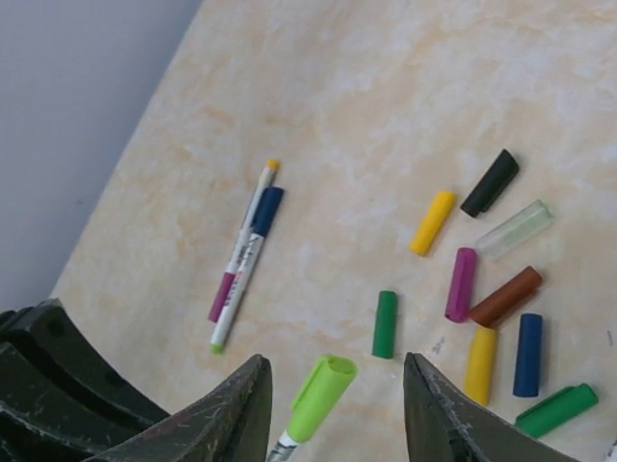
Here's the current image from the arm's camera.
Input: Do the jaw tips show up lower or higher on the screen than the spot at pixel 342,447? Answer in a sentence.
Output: In the image, the jaw tips appear higher than the spot at pixel 342,447.
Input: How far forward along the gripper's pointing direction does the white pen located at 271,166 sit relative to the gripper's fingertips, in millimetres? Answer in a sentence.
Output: Moving straight along its axis, the tool tip reaches the level of the white pen located at 271,166 after 277 millimetres.
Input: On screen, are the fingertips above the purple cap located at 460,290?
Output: No.
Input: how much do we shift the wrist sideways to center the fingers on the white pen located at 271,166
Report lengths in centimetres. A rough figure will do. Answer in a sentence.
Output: The side offset from the fingertips to the white pen located at 271,166 works out to 6 centimetres to the left.
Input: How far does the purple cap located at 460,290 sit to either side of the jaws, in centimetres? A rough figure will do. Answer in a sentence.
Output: Lining my fingers up with the purple cap located at 460,290 takes a sideways move of 6 centimetres to the right.
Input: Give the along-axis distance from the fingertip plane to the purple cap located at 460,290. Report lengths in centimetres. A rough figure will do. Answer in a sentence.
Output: The approach depth from the fingertips to the purple cap located at 460,290 is about 11 centimetres.
